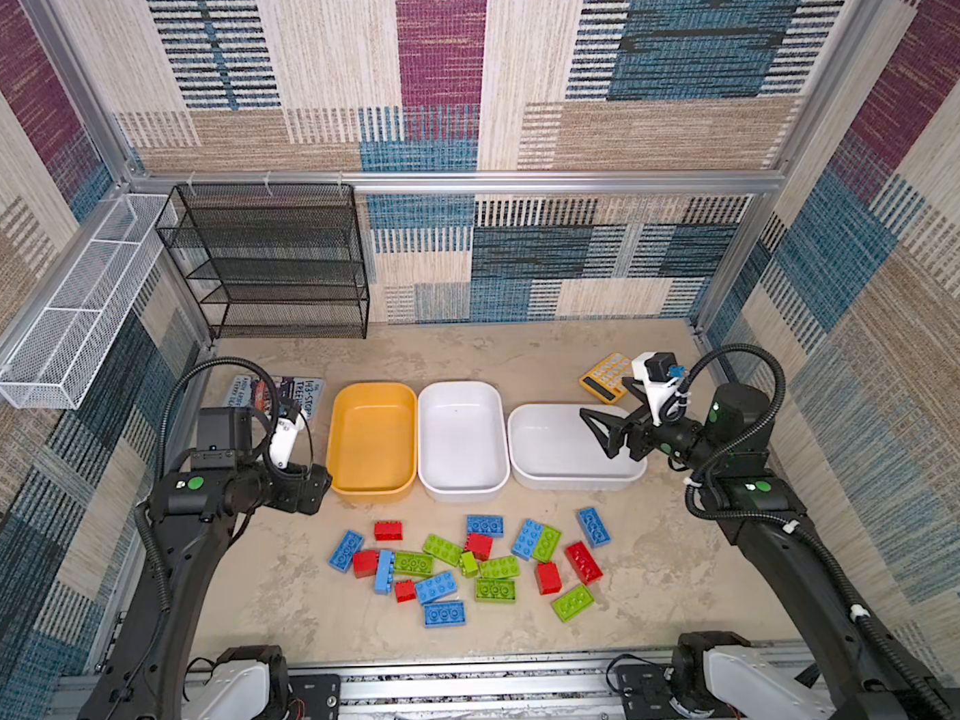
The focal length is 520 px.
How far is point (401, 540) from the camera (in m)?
0.896
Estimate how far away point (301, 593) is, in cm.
84.3
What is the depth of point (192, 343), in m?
1.219
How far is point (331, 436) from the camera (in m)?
0.962
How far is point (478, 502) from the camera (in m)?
0.947
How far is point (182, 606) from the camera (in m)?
0.452
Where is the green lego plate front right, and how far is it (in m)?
(575, 602), 0.830 m
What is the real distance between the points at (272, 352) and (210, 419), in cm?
62.8
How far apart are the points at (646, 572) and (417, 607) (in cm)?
38.6
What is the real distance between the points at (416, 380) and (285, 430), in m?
0.459
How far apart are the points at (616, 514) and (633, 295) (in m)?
0.563
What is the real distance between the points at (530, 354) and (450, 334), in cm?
19.4
